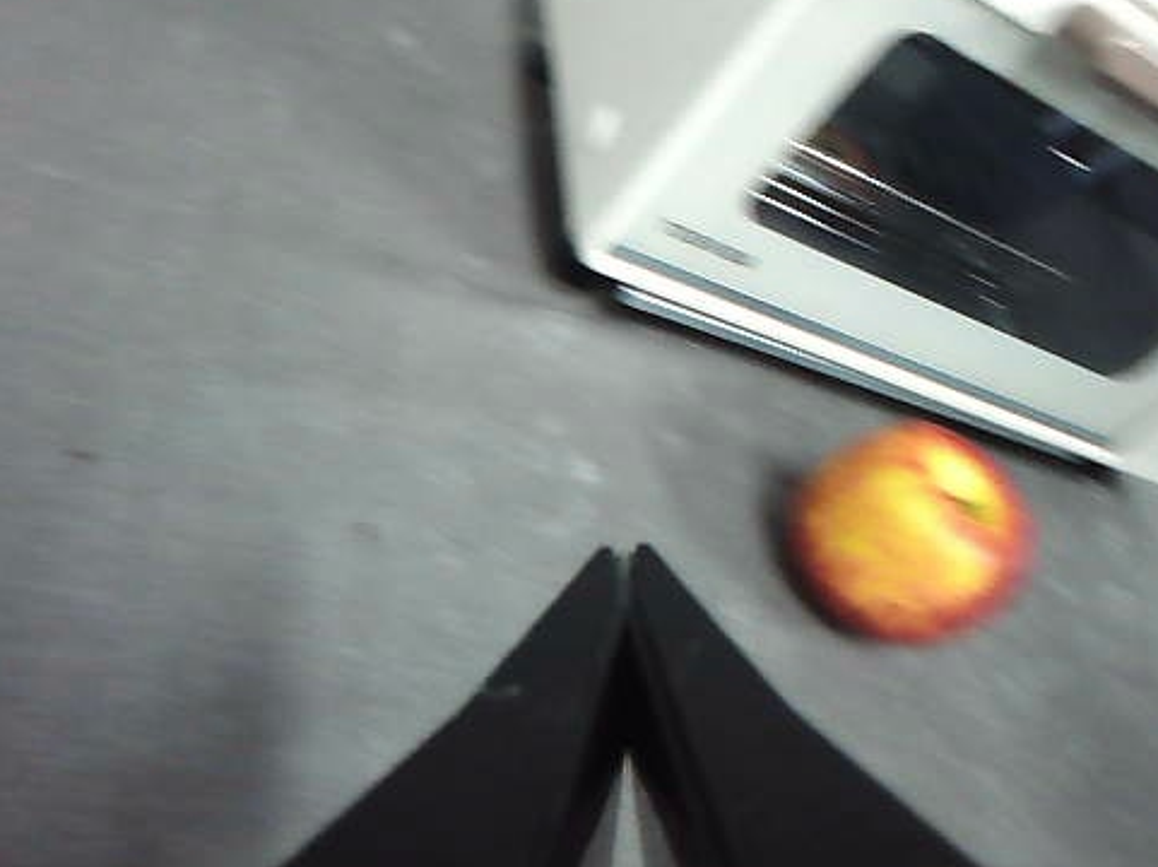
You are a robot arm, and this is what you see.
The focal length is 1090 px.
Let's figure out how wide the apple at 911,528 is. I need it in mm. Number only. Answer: 78
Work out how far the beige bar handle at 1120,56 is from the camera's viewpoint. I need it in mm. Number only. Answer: 327
